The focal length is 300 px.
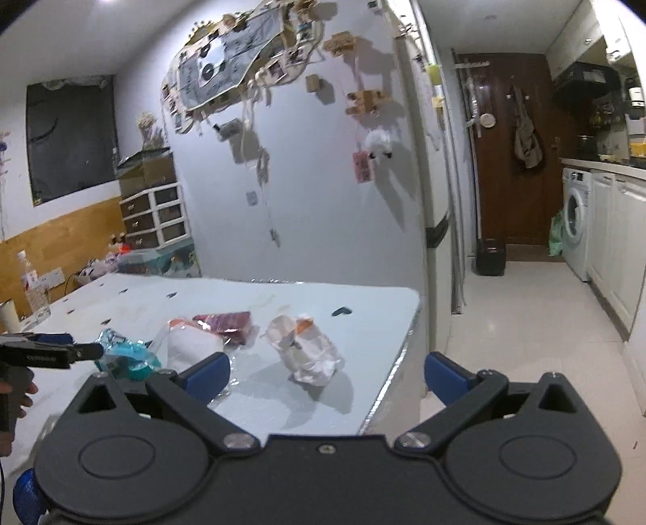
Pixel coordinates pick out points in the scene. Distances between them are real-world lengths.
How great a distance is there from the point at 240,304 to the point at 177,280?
308mm

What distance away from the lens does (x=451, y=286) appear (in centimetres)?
161.4

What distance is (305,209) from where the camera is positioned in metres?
1.07

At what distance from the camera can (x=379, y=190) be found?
3.019ft

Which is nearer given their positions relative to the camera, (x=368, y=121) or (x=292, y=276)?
(x=368, y=121)

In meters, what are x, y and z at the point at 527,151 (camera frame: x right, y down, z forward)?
(1.801, -1.181, 2.132)

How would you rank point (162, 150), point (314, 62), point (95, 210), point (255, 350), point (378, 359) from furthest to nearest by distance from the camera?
point (95, 210) → point (162, 150) → point (314, 62) → point (255, 350) → point (378, 359)

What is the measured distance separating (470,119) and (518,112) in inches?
21.26

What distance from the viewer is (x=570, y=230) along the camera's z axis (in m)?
1.85

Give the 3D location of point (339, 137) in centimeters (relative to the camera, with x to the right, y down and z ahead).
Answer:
(2.9, -46.3, 90.1)

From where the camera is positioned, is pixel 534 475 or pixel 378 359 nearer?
pixel 534 475

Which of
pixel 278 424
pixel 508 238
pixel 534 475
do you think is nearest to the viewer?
pixel 534 475

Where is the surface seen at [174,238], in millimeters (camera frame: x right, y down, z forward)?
(-767, -206, 1328)

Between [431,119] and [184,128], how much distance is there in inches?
43.00

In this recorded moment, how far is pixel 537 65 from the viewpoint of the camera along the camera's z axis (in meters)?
1.74

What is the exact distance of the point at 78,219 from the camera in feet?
4.01

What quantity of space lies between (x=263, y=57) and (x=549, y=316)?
6.419 ft

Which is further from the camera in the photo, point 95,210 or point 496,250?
point 496,250

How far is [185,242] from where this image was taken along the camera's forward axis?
139.1 cm

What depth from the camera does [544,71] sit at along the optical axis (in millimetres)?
1729

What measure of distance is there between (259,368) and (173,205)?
129.2cm

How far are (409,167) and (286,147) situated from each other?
0.45 m

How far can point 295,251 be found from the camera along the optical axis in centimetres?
116.2
